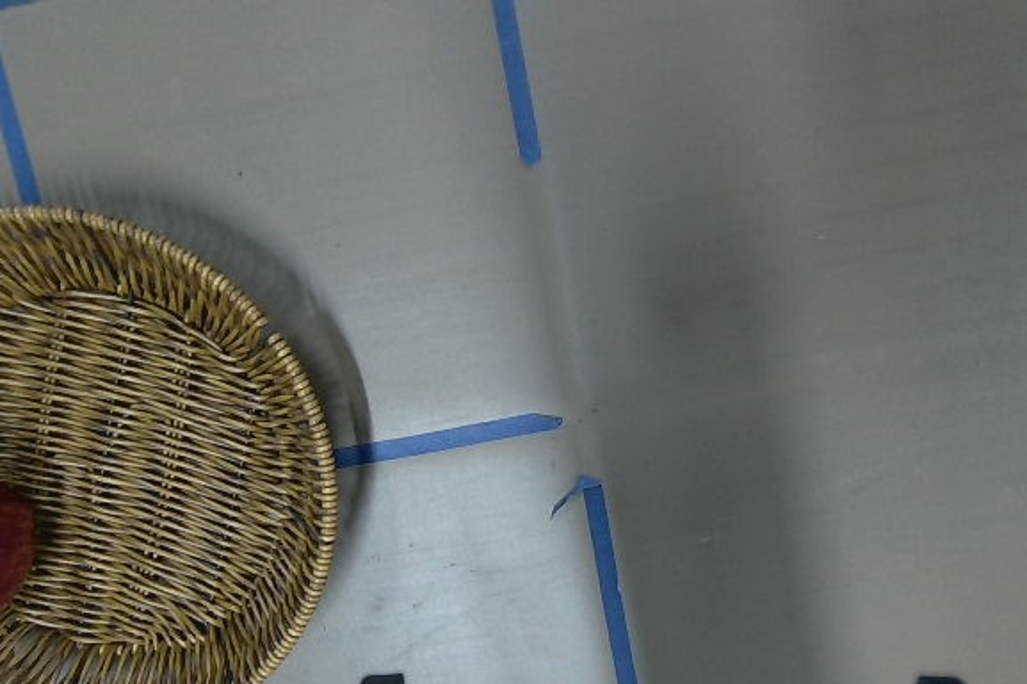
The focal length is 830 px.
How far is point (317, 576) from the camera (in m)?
0.38
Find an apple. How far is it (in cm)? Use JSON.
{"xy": [18, 524], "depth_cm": 38.2}
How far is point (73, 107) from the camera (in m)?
0.38
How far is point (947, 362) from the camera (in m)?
0.40
